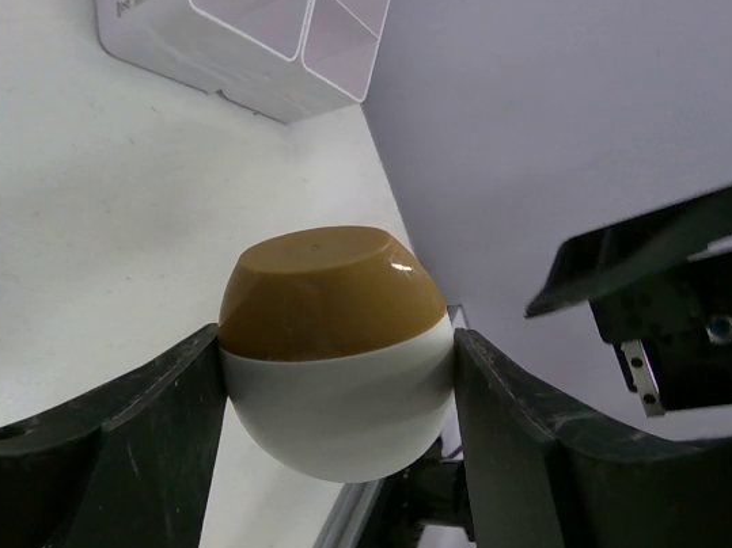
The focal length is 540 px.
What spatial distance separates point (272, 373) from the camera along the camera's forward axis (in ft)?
0.393

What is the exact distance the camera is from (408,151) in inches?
26.10

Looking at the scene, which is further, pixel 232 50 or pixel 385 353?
pixel 232 50

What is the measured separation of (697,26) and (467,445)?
0.548 m

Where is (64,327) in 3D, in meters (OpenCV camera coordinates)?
(-0.147, 0.026, 0.257)

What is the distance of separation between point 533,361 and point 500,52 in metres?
0.417

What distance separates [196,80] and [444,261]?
44.6 cm

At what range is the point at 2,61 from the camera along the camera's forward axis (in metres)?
0.250

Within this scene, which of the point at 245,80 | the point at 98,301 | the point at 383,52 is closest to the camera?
the point at 98,301

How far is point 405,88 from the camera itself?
0.625 m

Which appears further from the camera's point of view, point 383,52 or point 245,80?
point 383,52

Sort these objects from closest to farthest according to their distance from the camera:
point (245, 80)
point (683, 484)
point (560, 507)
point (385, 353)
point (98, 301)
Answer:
point (683, 484)
point (560, 507)
point (385, 353)
point (98, 301)
point (245, 80)

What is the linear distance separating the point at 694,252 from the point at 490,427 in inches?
6.66

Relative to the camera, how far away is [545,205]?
2.093 feet

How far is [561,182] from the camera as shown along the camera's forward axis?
0.619 meters

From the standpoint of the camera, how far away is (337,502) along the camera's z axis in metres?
0.436

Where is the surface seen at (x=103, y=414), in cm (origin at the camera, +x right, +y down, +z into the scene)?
(-4.2, 2.2, 8.4)

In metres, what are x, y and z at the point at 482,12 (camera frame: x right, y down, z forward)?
(0.122, -0.274, 0.559)

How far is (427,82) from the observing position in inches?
24.13

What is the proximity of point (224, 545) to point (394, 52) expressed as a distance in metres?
0.521

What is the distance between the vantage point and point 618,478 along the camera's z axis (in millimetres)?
53

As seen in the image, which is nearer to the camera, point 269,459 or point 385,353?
point 385,353

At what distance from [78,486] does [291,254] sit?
0.239ft
